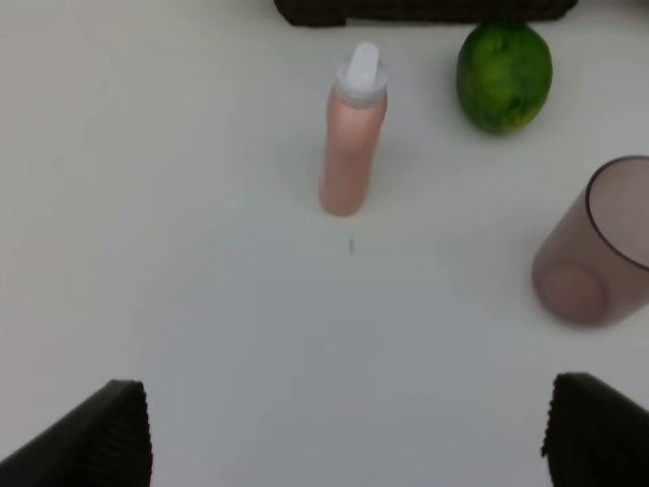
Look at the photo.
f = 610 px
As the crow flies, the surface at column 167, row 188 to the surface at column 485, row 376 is 22.8 cm.
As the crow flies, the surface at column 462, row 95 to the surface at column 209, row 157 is 17.9 cm.
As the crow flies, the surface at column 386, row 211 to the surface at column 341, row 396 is 12.4 cm.
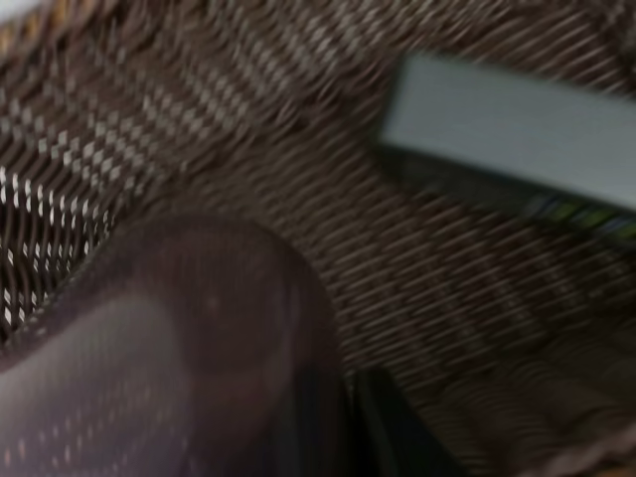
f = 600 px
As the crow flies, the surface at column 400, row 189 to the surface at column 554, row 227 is 6.0 cm.
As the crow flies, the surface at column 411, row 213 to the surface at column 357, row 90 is 5.6 cm.
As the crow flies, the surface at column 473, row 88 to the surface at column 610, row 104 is 3.9 cm.
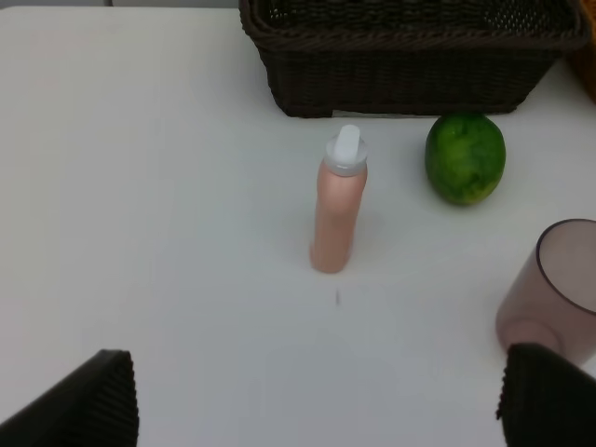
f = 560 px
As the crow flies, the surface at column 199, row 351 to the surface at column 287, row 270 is 9.0 cm.
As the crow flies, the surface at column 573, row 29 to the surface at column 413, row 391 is 33.7 cm.
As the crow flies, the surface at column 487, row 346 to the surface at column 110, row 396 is 34.7 cm.
